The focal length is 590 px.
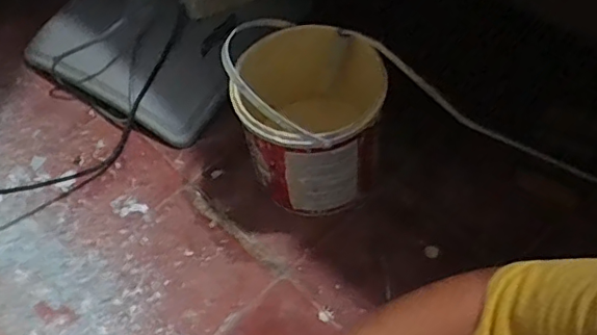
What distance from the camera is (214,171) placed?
0.84 metres

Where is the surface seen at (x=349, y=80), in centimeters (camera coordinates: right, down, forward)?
(6.9, -11.6, 79.0)

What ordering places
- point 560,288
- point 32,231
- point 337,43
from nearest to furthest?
point 560,288 → point 337,43 → point 32,231

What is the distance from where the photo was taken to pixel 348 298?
2.396ft

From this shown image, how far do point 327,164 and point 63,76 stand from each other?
0.47 meters

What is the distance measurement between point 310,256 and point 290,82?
0.25 m

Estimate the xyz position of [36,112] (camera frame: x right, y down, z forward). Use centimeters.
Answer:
(-41.0, -8.6, 92.8)

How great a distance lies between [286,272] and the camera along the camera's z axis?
0.76 metres

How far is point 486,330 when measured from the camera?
0.37 metres

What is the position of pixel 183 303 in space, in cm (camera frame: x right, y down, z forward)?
(-14.4, 17.1, 74.4)

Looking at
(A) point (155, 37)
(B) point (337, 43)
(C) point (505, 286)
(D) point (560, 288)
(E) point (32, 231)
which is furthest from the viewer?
(A) point (155, 37)

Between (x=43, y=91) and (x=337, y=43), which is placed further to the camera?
(x=43, y=91)

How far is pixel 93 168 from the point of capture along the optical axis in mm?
862

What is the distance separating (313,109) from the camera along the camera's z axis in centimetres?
87.1

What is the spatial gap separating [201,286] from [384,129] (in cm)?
31.1

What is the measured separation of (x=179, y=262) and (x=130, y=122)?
0.779 feet

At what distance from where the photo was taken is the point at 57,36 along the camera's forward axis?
3.105 ft

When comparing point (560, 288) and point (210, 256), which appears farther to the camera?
point (210, 256)

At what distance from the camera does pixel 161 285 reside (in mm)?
756

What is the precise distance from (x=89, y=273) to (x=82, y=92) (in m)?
0.29

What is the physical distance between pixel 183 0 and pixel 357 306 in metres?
0.54

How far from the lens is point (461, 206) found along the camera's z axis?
785mm

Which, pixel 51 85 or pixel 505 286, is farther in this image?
pixel 51 85
